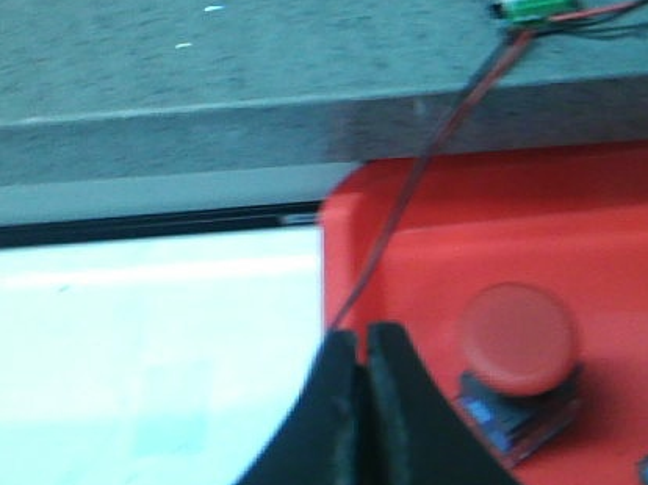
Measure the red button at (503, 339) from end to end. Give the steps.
Actual size ≈ 3.6 cm
Endpoints: (460, 339), (576, 339)
Size in pixels = 576 - 460 = 116 px
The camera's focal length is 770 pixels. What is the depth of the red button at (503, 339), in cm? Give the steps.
Distance = focal length · actual size / size in pixels = 770 · 3.6 / 116 = 23.9 cm
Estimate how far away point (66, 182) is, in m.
0.34
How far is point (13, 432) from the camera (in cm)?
32.9
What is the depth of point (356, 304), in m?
0.32
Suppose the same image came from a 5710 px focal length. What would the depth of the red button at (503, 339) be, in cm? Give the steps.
Distance = focal length · actual size / size in pixels = 5710 · 3.6 / 116 = 177.2 cm
